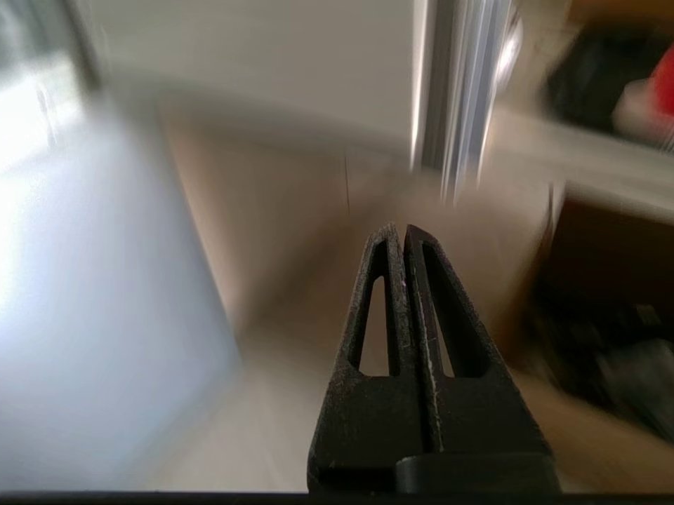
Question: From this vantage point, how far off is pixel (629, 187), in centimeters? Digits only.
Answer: 42.8

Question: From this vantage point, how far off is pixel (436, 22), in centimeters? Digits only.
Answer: 37.6

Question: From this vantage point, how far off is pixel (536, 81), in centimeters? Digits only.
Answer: 59.0

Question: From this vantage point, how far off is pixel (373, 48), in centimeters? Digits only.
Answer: 41.8

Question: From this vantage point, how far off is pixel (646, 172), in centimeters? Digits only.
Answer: 43.2

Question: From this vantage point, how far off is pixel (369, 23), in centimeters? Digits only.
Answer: 40.6

